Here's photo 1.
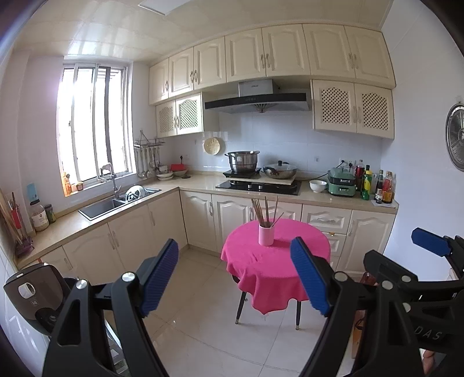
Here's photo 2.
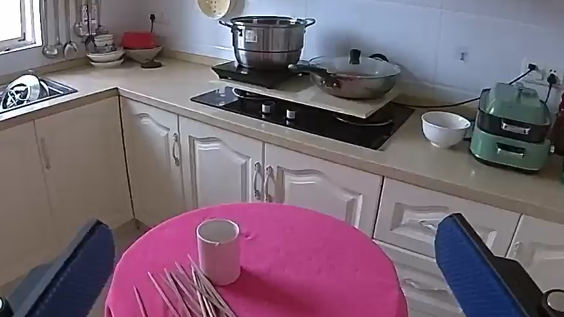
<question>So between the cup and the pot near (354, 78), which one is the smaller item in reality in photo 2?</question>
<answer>The cup.</answer>
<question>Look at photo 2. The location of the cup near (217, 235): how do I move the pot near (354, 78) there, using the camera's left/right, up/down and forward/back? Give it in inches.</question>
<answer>Left by 14.1 inches, down by 13.3 inches and back by 19.6 inches.</answer>
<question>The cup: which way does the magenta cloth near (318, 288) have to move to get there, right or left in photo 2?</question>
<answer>Left.</answer>
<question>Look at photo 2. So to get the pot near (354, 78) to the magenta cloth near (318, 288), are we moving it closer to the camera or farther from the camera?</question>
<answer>Closer.</answer>
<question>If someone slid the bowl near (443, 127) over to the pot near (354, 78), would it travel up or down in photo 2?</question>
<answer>Up.</answer>
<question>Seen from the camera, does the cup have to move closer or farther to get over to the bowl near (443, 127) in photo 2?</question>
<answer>Farther.</answer>
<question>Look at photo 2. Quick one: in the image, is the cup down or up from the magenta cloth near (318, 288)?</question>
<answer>Up.</answer>
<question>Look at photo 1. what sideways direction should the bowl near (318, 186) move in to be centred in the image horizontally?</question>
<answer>Left.</answer>
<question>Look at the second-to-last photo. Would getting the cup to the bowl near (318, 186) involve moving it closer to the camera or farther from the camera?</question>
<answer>Farther.</answer>
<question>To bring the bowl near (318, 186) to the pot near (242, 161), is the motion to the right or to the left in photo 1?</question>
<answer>Left.</answer>
